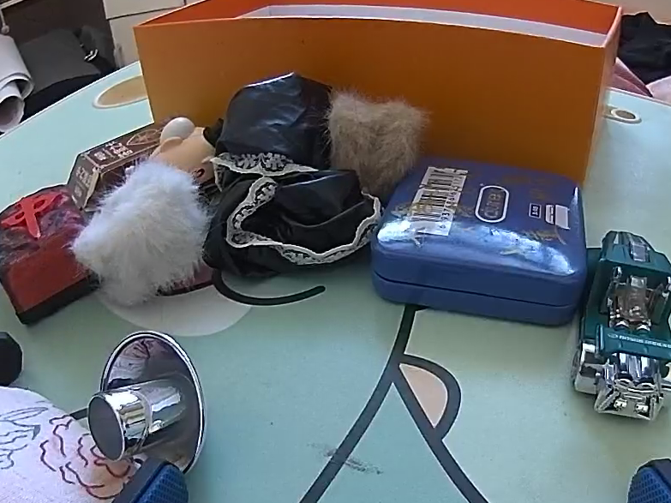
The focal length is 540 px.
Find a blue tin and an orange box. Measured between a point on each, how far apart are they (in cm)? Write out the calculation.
Blue tin: pixel (472, 238), depth ~ 15.6 cm
Orange box: pixel (510, 71), depth ~ 17.3 cm
Offset across the image ~ 6.7 cm
Depth offset = 17.3 - 15.6 = 1.7 cm
Total distance = sqrt(offset across the image**2 + depth offset**2) = sqrt(6.7**2 + 1.7**2) = 6.9 cm
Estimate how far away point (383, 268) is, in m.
0.158
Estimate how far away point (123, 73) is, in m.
0.393
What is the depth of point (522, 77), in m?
0.173
